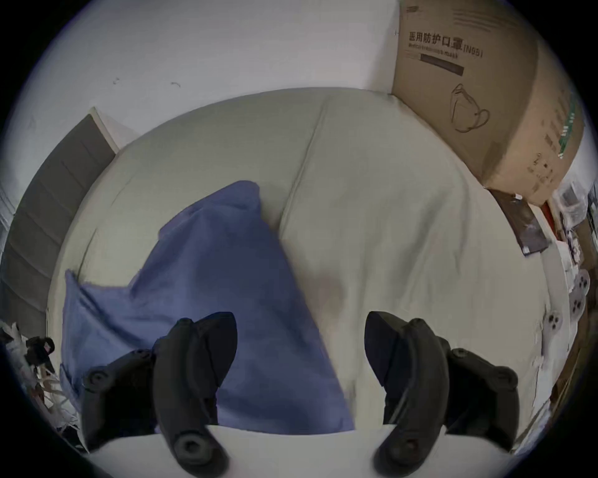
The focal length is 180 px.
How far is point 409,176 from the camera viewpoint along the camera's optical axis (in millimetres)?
229

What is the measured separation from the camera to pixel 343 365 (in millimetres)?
123

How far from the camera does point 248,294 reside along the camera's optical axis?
15.7 centimetres

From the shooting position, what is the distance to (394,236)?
18.0 cm

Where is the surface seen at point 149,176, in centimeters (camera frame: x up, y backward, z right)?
(14.6, -30.0, -34.7)

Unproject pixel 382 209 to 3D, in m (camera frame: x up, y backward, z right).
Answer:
(0.037, -0.200, 0.102)

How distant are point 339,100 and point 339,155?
32.8 cm

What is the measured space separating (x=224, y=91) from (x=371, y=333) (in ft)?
2.903

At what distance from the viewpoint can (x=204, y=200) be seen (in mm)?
228

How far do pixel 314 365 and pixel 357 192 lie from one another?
7.83 inches

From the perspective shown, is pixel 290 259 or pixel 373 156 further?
pixel 373 156

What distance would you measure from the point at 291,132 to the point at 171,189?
252 mm

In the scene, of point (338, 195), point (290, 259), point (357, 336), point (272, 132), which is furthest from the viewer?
point (272, 132)

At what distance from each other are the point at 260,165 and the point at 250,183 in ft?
0.160

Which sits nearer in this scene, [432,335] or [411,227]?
[432,335]

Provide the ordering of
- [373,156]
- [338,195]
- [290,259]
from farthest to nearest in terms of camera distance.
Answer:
1. [373,156]
2. [338,195]
3. [290,259]

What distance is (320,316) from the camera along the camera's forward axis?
14.5 centimetres

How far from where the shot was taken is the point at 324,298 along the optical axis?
154mm

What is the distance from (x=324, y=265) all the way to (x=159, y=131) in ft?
2.760

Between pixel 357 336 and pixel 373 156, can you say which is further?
pixel 373 156

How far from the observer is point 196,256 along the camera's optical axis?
181 mm

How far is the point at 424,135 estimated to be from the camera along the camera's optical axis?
0.306m

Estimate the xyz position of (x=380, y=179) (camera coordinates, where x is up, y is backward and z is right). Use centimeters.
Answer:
(8.6, -22.7, 11.7)
